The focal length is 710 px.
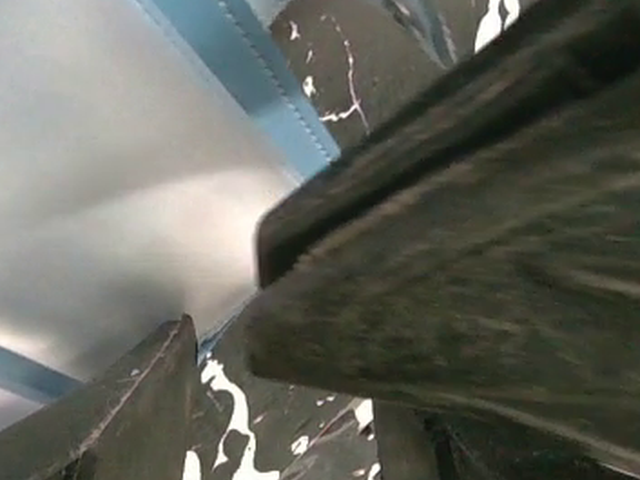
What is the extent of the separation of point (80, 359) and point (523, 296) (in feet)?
0.317

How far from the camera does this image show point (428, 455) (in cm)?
8.8

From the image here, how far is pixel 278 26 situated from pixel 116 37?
0.039m

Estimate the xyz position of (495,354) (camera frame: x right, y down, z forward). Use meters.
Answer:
(0.018, 0.012, 0.074)

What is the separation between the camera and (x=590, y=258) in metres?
0.064

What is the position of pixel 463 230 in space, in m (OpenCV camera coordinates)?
(0.013, -0.001, 0.065)

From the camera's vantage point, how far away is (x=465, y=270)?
0.220 ft

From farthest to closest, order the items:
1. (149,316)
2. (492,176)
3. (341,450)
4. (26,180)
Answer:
(341,450) → (149,316) → (26,180) → (492,176)

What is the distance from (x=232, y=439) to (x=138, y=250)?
6.9 cm

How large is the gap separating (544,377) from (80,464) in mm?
51

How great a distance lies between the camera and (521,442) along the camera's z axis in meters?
0.086

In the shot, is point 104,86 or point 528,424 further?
point 104,86

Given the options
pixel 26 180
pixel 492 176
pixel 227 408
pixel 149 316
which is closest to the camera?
pixel 492 176

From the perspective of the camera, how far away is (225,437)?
180 mm

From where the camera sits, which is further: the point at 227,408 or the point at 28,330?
the point at 227,408

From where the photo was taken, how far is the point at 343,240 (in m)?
0.074

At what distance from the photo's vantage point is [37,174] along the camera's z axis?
4.54 inches

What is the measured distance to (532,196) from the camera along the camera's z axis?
0.061 meters

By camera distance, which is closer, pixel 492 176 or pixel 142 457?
pixel 492 176

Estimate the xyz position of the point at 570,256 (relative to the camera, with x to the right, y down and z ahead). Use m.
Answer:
(0.022, 0.001, 0.065)

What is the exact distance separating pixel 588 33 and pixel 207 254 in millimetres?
96

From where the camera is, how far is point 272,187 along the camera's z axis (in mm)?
155
